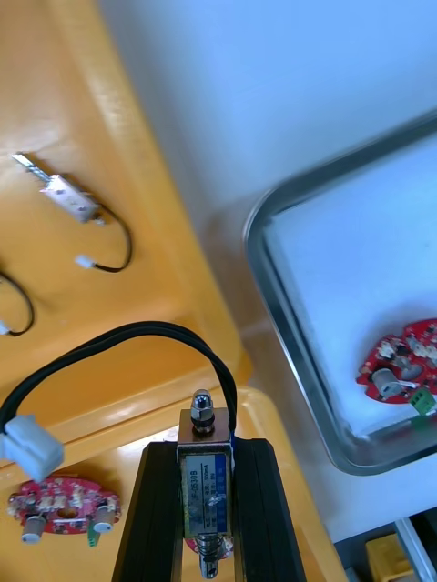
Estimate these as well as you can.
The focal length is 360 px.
**Point (232, 239): more than 11 cm from the lens or not?**
Yes.

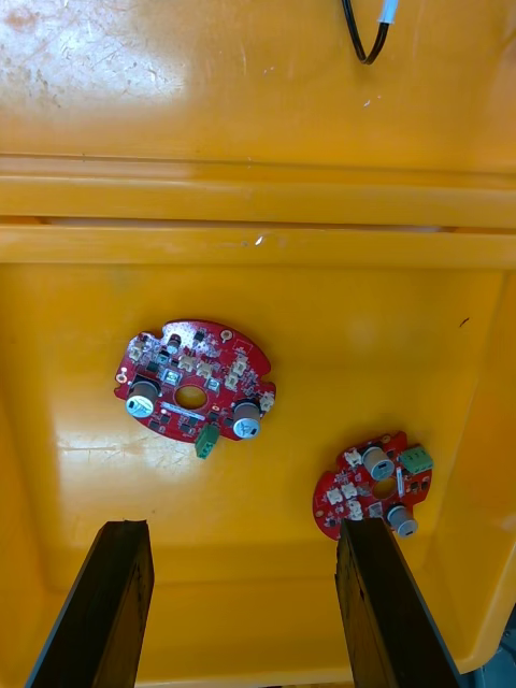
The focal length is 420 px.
**Point (323, 630): more than 20 cm from the lens or not?**
Yes.

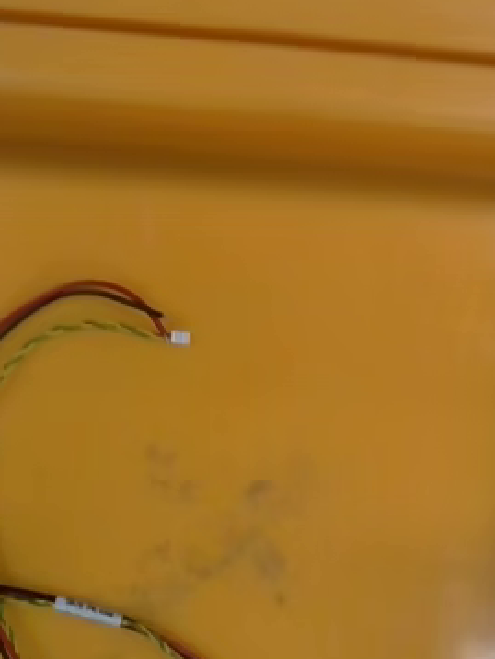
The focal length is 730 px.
**Point (26, 138): more than 28 cm from the lens or not?**
No.

